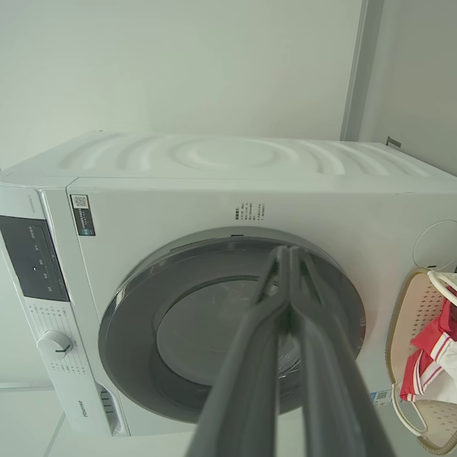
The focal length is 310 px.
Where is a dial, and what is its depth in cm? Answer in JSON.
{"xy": [55, 344], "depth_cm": 43.8}
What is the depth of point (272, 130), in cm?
91.0
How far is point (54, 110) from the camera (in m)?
0.774
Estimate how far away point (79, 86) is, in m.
0.760
